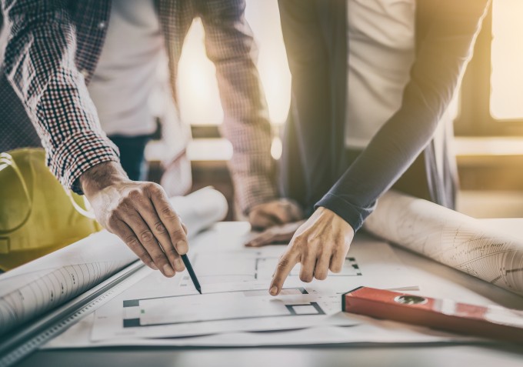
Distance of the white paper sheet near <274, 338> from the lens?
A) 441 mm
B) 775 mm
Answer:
B
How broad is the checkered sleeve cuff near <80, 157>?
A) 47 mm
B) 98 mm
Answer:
B
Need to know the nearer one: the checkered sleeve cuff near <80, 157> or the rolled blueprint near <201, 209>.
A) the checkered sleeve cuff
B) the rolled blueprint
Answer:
A
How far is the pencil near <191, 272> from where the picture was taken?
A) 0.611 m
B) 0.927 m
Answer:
B
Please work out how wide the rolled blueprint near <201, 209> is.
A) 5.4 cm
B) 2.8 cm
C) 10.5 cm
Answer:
C
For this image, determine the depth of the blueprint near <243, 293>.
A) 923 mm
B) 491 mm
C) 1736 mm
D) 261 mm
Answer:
A
